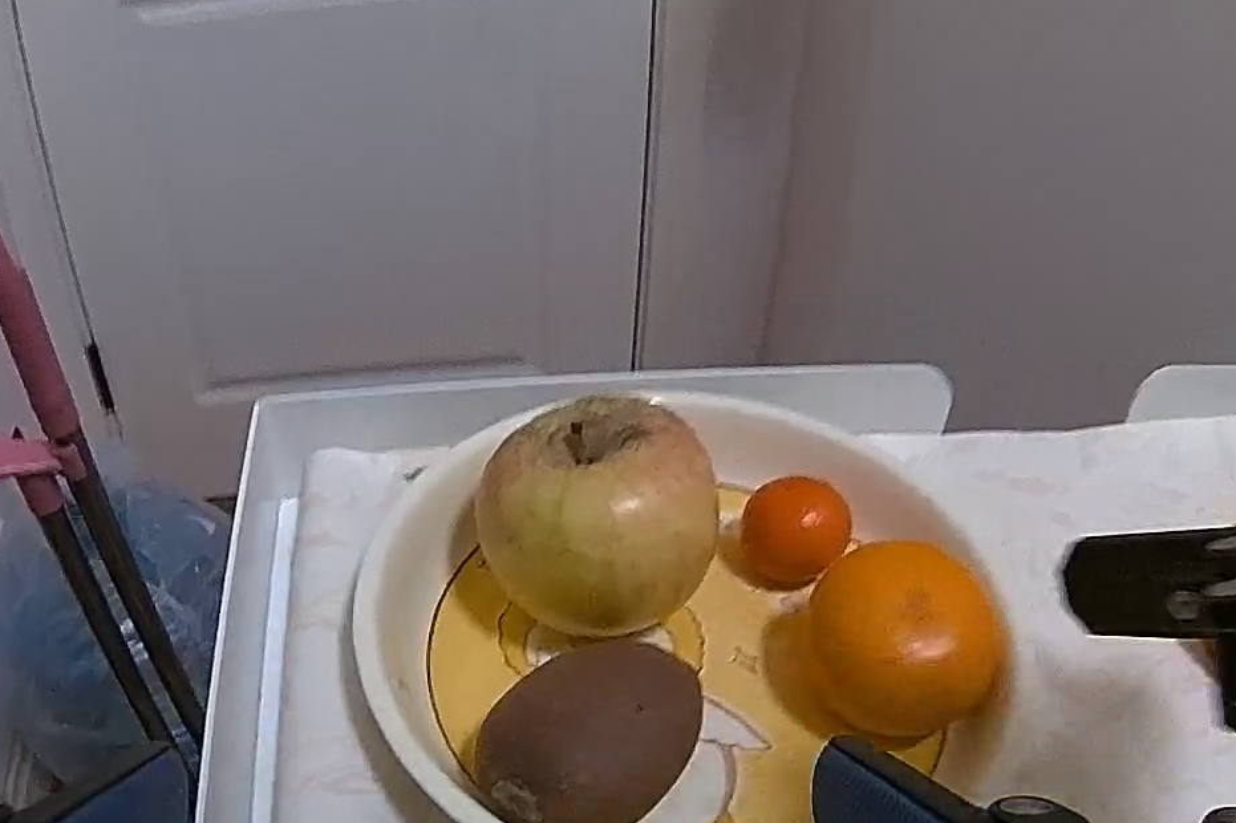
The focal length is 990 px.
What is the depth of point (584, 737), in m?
0.234
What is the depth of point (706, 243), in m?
1.267
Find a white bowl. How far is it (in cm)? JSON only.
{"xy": [428, 535], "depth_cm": 31.1}
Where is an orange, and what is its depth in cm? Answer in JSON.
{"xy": [907, 632], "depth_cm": 25.1}
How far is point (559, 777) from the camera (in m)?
0.231
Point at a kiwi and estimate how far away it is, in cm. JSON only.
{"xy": [590, 740], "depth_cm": 23.4}
